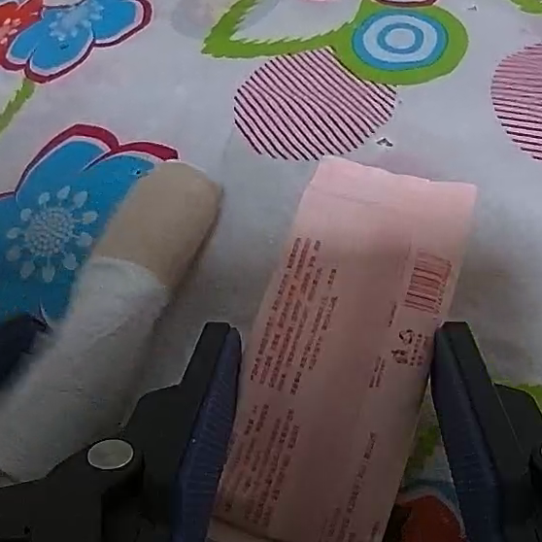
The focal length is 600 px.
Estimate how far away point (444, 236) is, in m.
0.130
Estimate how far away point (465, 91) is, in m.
0.195
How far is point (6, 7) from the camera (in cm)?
27.8
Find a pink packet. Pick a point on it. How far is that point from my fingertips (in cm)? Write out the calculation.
Where the fingertips would meet: at (340, 354), depth ≈ 12.9 cm
Pink packet: at (337, 358), depth ≈ 11.8 cm
Forward = object depth − fingertip depth = 11.8 − 12.9 = -1.1 cm
Right of the fingertips ≈ -0.1 cm
Down from the fingertips ≈ -0.2 cm
Total distance = √(forward² + right² + down²) = √((-1.1)² + (-0.1)² + (-0.2)²) = 1.1 cm
